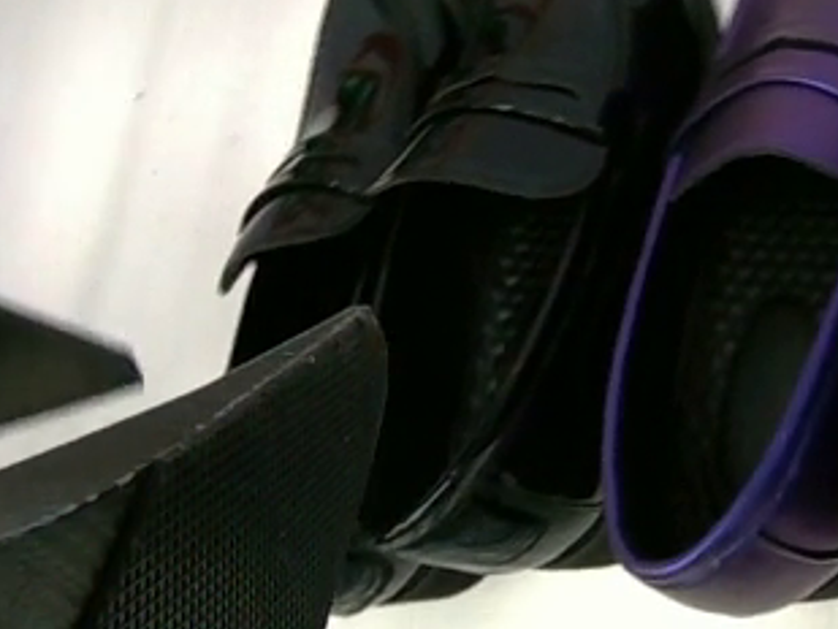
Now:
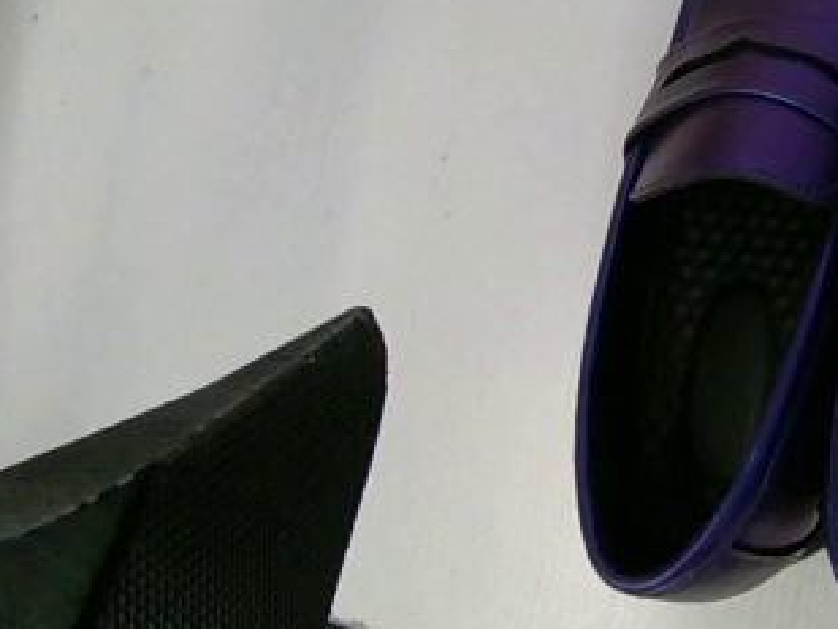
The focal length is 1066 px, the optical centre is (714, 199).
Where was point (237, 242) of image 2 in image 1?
hidden
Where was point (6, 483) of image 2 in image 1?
on the gripper
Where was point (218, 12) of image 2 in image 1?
[299, 82]
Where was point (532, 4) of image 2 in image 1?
hidden
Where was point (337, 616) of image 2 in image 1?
out of view
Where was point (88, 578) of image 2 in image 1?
on the gripper
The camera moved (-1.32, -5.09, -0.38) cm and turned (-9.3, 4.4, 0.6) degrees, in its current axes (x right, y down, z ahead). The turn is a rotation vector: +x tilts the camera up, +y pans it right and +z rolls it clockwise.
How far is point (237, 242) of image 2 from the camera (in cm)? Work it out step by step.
In image 1: hidden, so can't triangulate
Depth ≈ 47.9 cm
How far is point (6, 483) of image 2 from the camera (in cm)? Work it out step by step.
In image 1: it moves with the camera, so can't triangulate
Depth ≈ 8.8 cm
